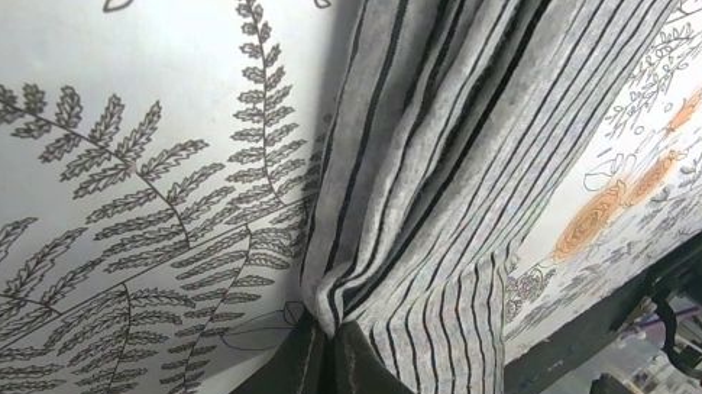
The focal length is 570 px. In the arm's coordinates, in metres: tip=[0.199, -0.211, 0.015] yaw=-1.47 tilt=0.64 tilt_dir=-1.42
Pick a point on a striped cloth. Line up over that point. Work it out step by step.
Striped cloth: pixel (510, 16)
Going straight down, the gripper lands at: (319, 316)
Error right in the image ≈ 0.034 m
Error up in the image ≈ 0.077 m
Image right, in the arm's axes = (cos(yaw), sin(yaw)) = (cos(-1.47), sin(-1.47)) = (0.101, -0.995)
Image up, in the arm's axes = (-sin(yaw), cos(yaw)) = (0.995, 0.101)
Move = error right × image right + error up × image up = 0.034 × (0.101, -0.995) + 0.077 × (0.995, 0.101) = (0.080, -0.026) m
Goal = tip + move = (0.199, -0.211) + (0.080, -0.026) = (0.279, -0.237) m
Distance to move = √(0.080² + (-0.026)²) = 0.084 m
Lined up to begin with (within 0.02 m)? 0.084 ≥ 0.02, so no
